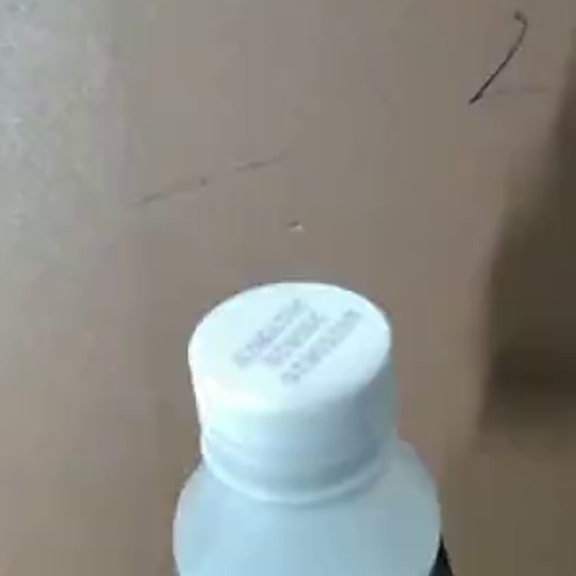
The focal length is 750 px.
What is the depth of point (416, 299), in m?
0.191
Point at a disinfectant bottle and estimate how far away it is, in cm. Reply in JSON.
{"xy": [309, 512], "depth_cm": 10.6}
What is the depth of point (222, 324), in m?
0.108
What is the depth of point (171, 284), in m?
0.198
